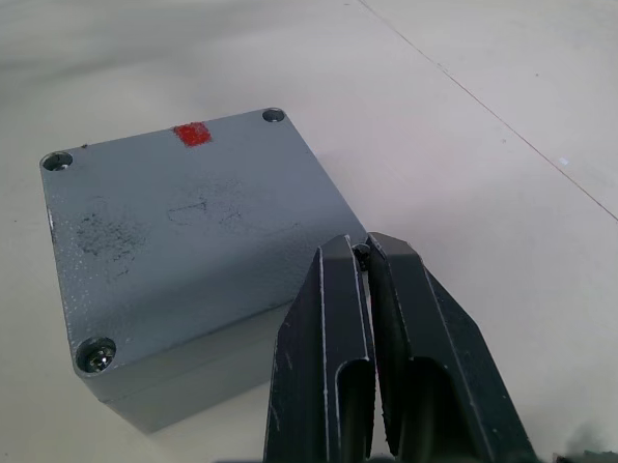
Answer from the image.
Give me the depth of the lid @ x=183, y=216.
=> 11.1 centimetres
Which has the larger depth value, the surface at x=192, y=359 or the surface at x=506, y=154?
=> The surface at x=506, y=154
If I'm looking through this camera, how far away is the surface at x=183, y=338?
=> 9.1 centimetres
i need the depth for the surface at x=273, y=277
=> 10.1 centimetres
Report the depth value at the surface at x=90, y=353.
=> 8.9 centimetres
What's the depth of the surface at x=138, y=403 in this frame?
=> 10.3 centimetres
Camera-to-surface at x=357, y=8 range?
=> 30.8 centimetres
need distance the surface at x=506, y=154 to the lid @ x=183, y=216
=> 18.4 centimetres
